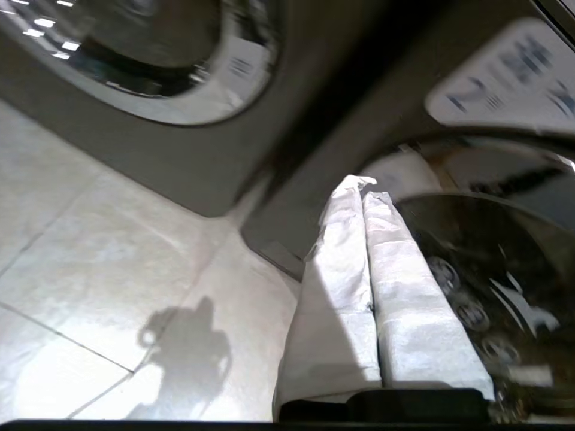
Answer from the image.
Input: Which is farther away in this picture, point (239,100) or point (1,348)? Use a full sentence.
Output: Of point (239,100) and point (1,348), the more remote from the camera is point (1,348).
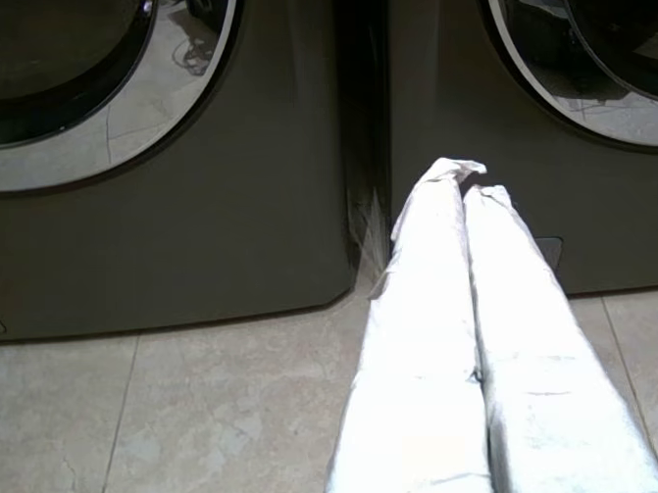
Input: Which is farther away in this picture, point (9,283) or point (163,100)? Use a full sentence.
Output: Of point (9,283) and point (163,100), the more remote from the camera is point (9,283).
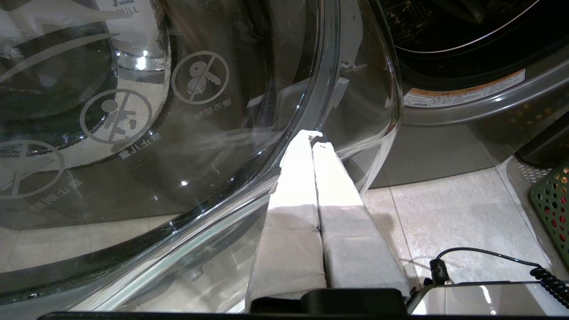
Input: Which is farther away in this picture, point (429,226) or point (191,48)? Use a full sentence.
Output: Of point (429,226) and point (191,48), the more remote from the camera is point (429,226).
